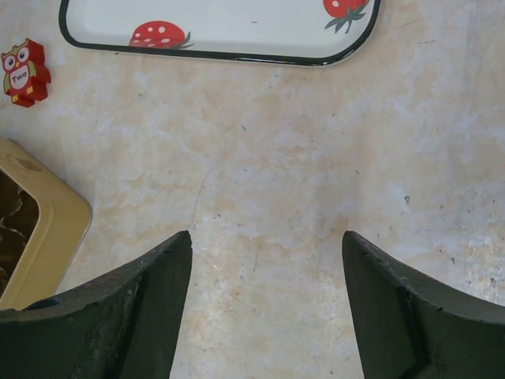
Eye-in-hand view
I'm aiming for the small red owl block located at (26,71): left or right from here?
Left.

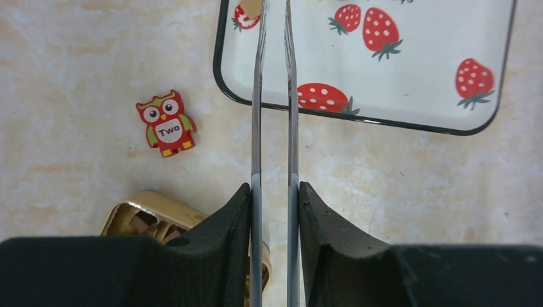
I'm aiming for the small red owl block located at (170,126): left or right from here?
Left.

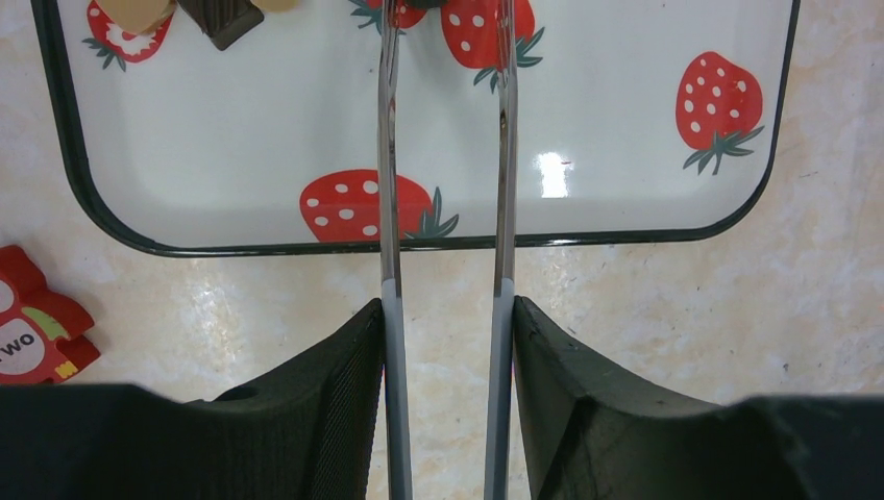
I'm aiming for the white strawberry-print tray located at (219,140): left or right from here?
Left.

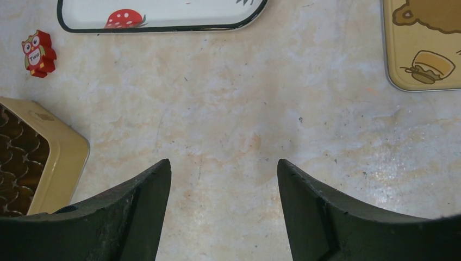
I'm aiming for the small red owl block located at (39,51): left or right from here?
Left.

